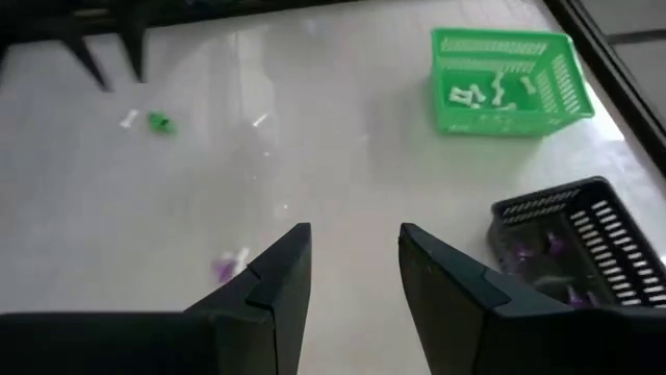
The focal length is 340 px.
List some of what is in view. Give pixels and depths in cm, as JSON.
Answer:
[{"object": "green lattice basket", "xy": [503, 84], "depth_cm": 40.4}]

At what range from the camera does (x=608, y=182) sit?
292mm

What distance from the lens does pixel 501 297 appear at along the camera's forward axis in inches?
2.49

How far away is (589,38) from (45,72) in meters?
0.682

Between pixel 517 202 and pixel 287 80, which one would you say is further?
pixel 287 80

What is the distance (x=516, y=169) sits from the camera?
0.361 meters

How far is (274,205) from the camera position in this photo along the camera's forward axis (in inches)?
13.40

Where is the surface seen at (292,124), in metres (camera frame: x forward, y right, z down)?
(0.382, -0.043, -0.067)

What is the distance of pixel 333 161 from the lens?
0.363 meters

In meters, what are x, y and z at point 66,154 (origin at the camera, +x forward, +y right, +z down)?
(0.362, -0.287, -0.032)

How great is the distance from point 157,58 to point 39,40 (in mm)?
163

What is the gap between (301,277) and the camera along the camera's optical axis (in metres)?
0.082

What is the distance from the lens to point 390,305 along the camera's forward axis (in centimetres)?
30.1

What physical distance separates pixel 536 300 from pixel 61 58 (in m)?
0.552

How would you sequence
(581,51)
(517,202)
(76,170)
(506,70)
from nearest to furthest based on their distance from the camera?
(517,202)
(76,170)
(506,70)
(581,51)

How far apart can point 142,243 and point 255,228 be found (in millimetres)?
108

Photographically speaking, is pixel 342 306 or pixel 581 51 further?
pixel 581 51

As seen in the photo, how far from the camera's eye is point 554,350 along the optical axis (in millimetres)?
46
